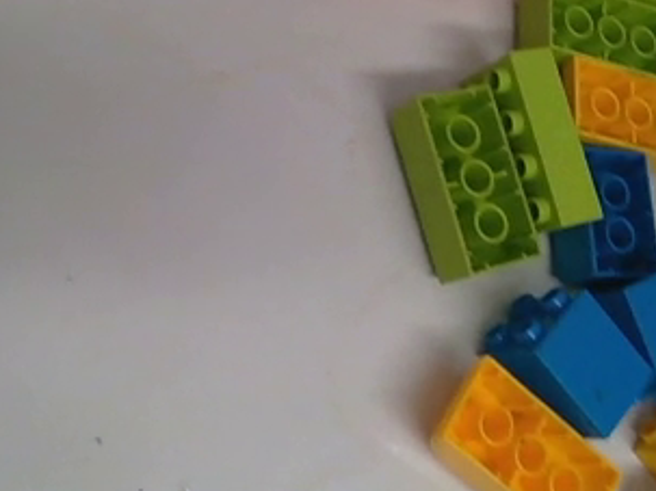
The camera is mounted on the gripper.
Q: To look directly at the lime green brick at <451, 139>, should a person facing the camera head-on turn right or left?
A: left
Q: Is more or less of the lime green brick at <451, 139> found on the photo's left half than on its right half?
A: less
